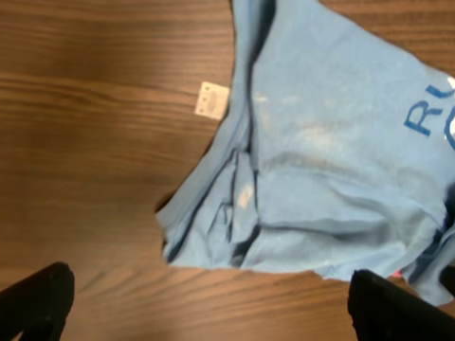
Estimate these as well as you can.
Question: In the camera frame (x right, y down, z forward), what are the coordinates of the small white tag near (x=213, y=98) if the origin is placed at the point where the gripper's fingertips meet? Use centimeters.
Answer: (0.1, -9.1, 14.9)

